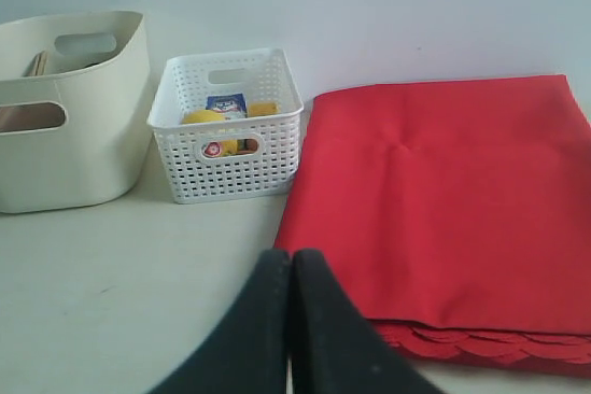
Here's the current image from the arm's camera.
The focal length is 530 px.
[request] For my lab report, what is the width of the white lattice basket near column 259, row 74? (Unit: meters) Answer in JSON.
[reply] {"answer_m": 0.132}
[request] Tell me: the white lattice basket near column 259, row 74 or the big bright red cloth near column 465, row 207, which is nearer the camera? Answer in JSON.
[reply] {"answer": "big bright red cloth"}
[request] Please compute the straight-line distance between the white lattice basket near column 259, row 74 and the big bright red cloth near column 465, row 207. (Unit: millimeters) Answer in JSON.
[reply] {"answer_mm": 309}
